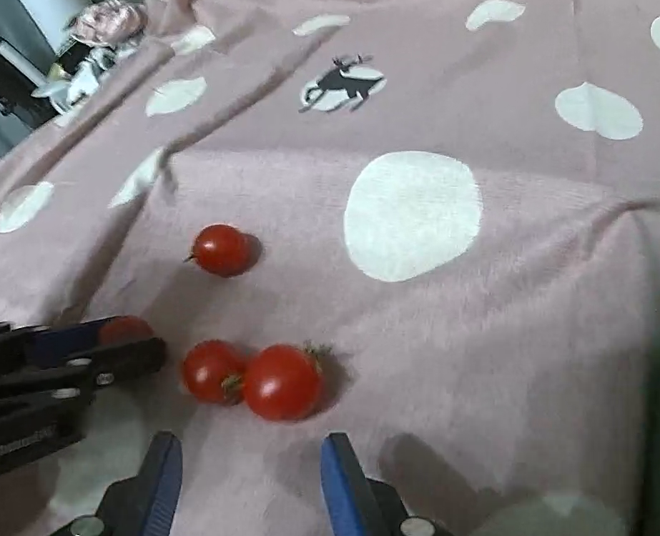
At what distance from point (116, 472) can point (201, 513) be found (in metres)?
0.051

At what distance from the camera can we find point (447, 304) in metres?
0.177

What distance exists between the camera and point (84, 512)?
153mm

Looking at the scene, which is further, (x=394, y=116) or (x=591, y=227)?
(x=394, y=116)

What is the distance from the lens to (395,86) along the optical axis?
0.317 metres

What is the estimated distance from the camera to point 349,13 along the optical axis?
462mm

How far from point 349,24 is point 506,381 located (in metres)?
0.428

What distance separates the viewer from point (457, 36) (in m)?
0.359

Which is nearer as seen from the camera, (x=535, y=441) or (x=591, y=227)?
(x=535, y=441)

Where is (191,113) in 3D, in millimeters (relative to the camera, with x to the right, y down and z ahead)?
(-122, -146, 375)

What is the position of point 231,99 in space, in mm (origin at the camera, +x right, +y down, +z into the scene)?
(-79, -148, 355)

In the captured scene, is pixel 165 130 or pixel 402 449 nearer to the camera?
pixel 402 449

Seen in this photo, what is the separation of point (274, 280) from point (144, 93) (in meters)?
0.354

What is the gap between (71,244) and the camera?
29.6 centimetres

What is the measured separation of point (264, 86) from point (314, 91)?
0.046 m

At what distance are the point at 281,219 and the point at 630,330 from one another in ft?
0.583

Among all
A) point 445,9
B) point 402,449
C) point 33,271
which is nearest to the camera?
point 402,449

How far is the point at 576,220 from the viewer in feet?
0.536

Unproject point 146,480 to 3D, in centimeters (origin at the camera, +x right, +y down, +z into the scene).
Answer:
(-4.1, 4.8, 8.4)

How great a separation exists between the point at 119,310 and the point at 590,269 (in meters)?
0.238

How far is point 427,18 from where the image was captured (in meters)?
0.408

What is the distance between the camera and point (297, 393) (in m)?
0.155

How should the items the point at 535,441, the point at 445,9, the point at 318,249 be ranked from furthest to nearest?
the point at 445,9
the point at 318,249
the point at 535,441
